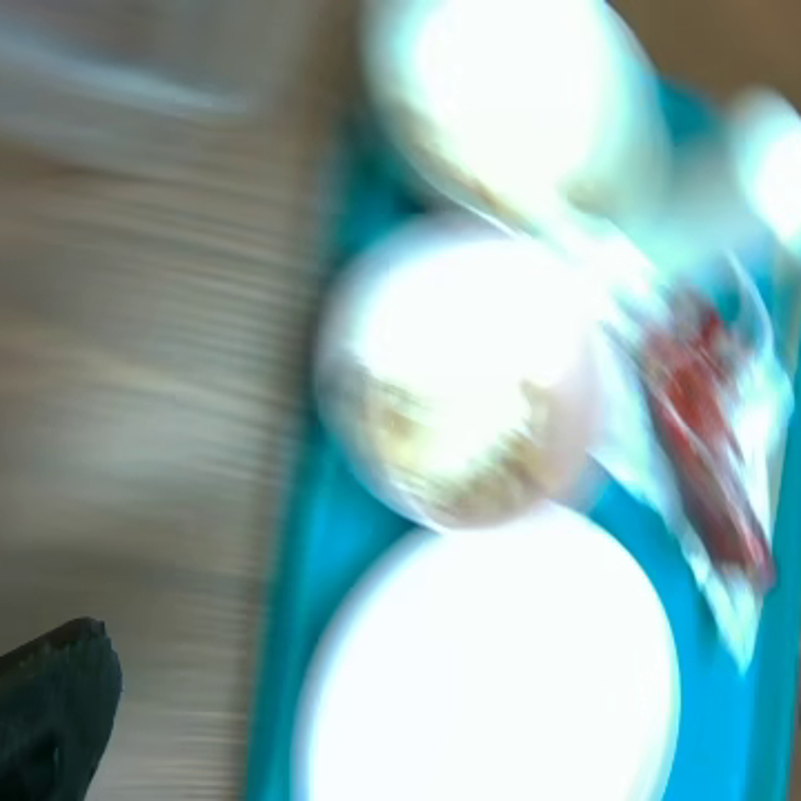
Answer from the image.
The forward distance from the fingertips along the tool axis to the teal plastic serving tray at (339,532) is 16.7 cm.
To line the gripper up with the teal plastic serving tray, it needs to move 4.9 cm to the left.
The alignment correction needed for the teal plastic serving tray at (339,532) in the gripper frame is 4.9 cm to the left and 10.2 cm down.
